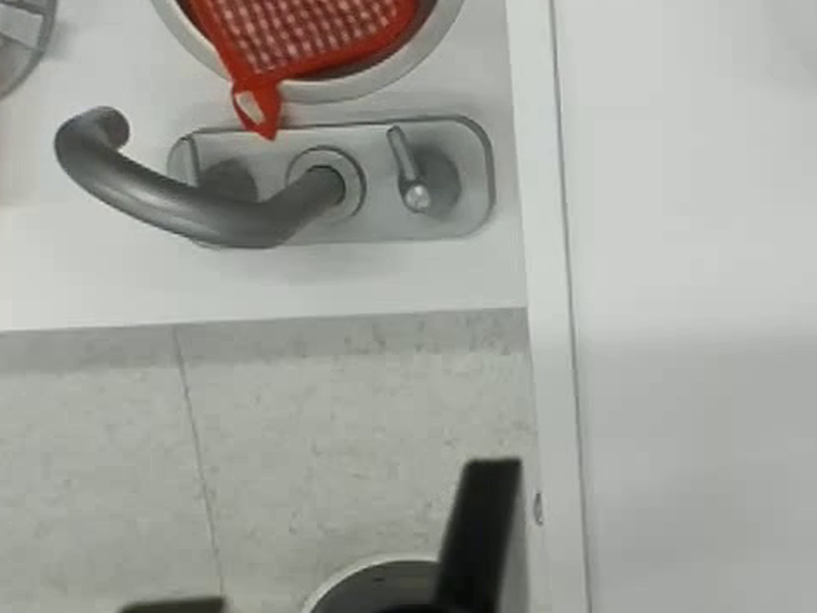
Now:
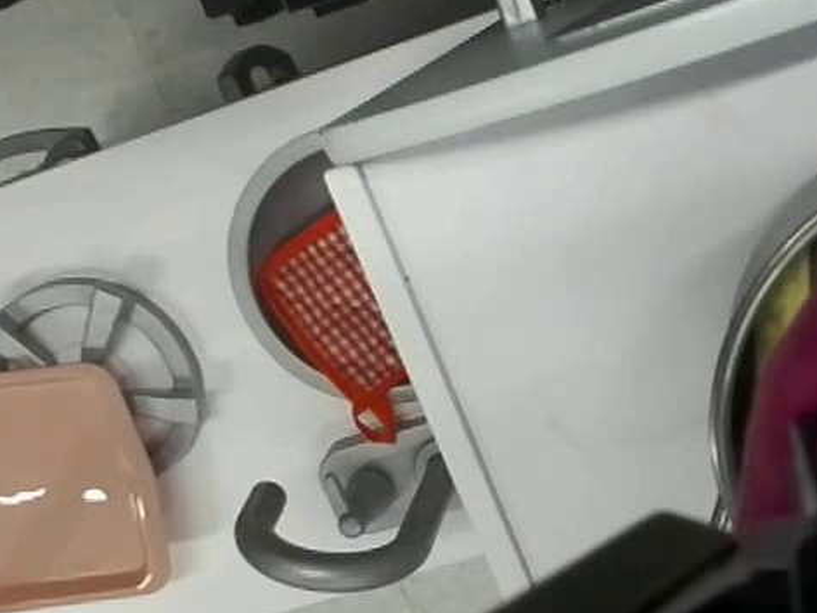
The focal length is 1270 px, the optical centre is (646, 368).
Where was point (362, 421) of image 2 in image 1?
[241, 106]
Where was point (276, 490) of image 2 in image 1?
[120, 119]
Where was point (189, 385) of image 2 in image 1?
[39, 2]
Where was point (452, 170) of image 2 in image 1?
out of view
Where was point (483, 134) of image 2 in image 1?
out of view
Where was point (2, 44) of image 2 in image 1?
out of view
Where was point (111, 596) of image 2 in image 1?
out of view
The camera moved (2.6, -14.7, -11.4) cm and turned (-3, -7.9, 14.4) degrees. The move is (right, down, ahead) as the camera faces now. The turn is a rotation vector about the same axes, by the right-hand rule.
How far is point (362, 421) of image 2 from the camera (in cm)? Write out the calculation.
In image 1: (241, 106)
Lens distortion: small
With the camera's turn undone = (241, 106) rotated by (3, 7.9, -14.4) degrees = (364, 133)
Disparity in y = 133 - 421 = -288 px
Pixels from centre = 133 - 368 = -235 px
Depth = (focal length · move down - pixels from centre · move ahead) / disparity = (1270 · (-14.7) - (-235) · (-11.4)) / (-288) = (-18669 - 2679) / (-288) = -21348 / (-288) = 74.1 cm
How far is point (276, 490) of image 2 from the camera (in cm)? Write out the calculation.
In image 1: (120, 119)
Lens distortion: small
With the camera's turn undone = (120, 119) rotated by (3, 7.9, -14.4) degrees = (259, 176)
Disparity in y = 176 - 490 = -314 px
Pixels from centre = 176 - 368 = -192 px
Depth = (focal length · move down - pixels from centre · move ahead) / disparity = (1270 · (-14.7) - (-192) · (-11.4)) / (-314) = (-18669 - 2188.8) / (-314) = -20857.8 / (-314) = 66.4 cm
